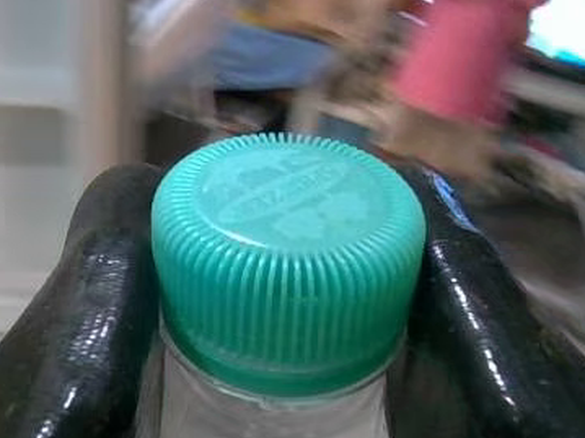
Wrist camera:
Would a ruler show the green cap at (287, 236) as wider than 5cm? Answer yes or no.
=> no
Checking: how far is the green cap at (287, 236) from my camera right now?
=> It's 0.066m away.
